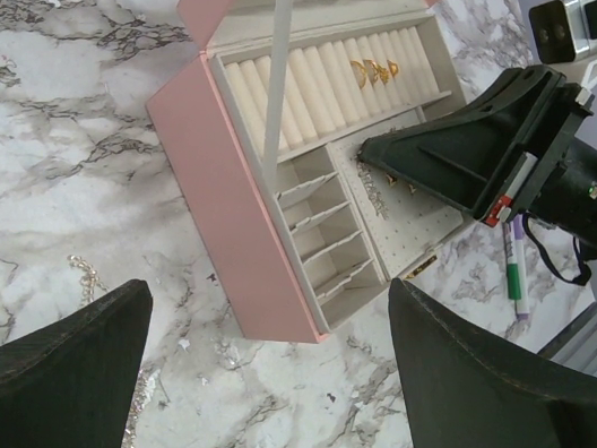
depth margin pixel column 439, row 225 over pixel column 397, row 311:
226 mm
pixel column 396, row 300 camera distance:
139 mm
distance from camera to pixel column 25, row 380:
77 mm
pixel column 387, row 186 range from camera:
336 mm
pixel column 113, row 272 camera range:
287 mm
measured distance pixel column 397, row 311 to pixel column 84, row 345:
81 mm
